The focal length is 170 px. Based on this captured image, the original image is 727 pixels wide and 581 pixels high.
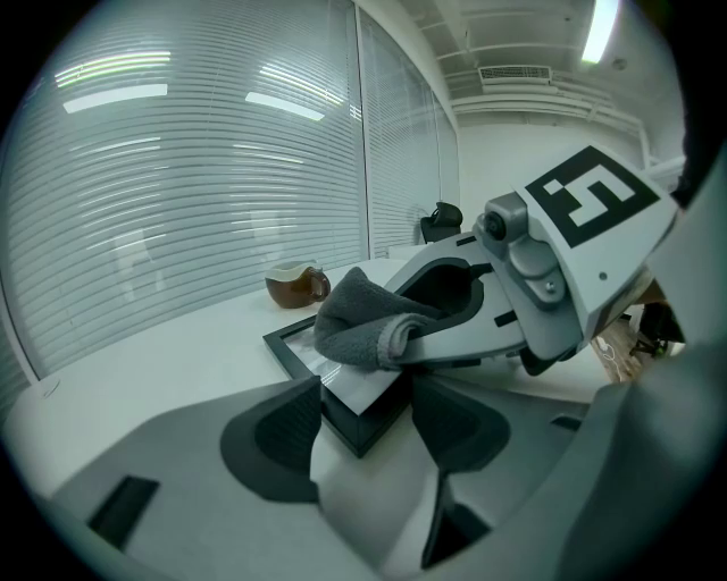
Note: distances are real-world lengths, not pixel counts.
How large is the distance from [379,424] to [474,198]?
8.360 feet

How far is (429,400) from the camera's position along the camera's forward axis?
2.84 inches

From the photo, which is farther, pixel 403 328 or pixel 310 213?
pixel 310 213

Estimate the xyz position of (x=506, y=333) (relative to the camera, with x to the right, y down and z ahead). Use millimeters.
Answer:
(76, 23, 71)

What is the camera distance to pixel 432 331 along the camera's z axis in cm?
10.1

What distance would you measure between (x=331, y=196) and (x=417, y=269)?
49.8 centimetres

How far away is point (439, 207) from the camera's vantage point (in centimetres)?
96.6

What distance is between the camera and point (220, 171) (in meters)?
0.267

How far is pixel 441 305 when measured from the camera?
0.479 ft

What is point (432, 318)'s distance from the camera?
13.2cm

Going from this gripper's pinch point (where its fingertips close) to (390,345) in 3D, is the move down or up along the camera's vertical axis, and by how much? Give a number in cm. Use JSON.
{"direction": "up", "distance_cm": 2.1}

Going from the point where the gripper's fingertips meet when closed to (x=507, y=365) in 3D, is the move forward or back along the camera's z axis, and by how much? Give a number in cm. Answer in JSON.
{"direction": "forward", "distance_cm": 3.2}

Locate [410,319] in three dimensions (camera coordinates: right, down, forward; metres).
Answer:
(0.033, 0.020, 0.108)

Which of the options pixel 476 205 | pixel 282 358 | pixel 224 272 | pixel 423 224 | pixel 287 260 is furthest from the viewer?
pixel 476 205

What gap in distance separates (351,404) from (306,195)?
0.520m

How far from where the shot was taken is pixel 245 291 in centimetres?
38.3

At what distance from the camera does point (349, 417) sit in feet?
0.318

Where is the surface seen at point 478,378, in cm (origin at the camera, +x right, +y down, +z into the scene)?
(11.5, 8.7, 13.5)

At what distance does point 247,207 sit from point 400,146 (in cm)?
81.9

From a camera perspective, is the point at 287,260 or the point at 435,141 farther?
the point at 435,141

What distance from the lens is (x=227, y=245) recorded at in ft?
1.078

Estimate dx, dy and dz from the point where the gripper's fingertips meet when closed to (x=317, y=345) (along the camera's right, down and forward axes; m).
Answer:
(-0.041, -0.010, 0.017)

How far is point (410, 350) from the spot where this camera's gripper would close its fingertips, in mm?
29

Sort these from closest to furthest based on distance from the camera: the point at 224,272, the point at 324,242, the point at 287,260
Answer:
the point at 224,272 < the point at 287,260 < the point at 324,242

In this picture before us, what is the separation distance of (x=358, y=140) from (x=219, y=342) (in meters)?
0.746

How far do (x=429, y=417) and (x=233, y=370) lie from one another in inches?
7.38

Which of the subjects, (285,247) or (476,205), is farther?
(476,205)
